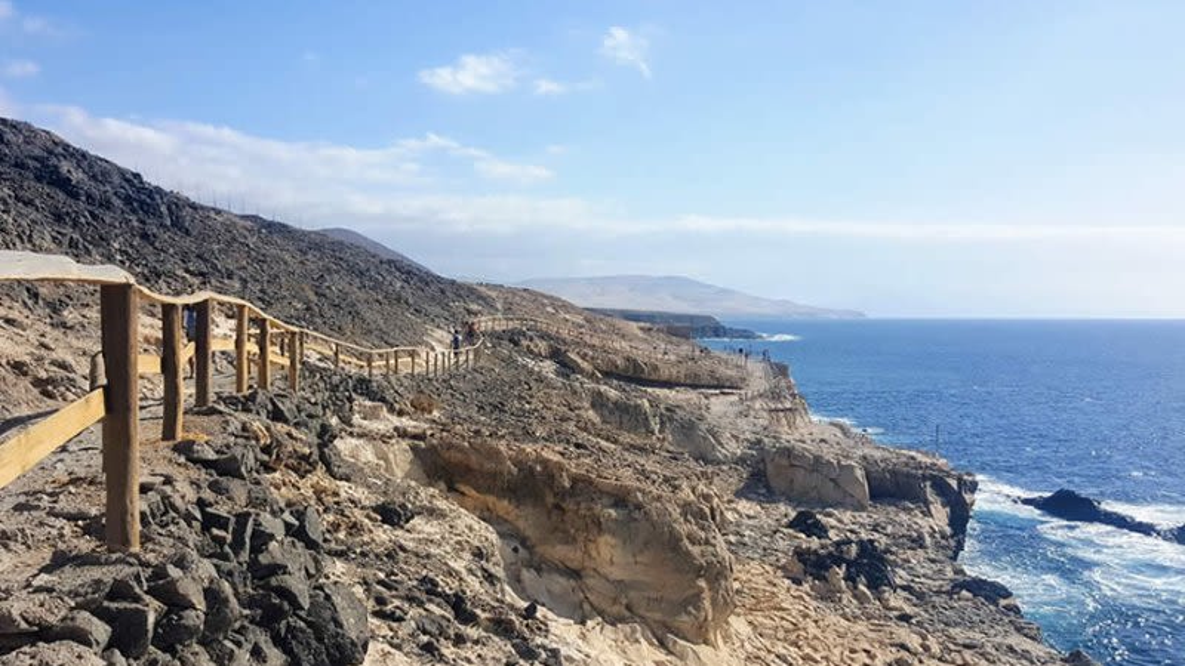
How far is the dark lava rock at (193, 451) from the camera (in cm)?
685.5
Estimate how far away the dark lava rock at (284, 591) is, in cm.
571.5
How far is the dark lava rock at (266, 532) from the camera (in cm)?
613.3
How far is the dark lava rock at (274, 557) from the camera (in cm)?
592.2
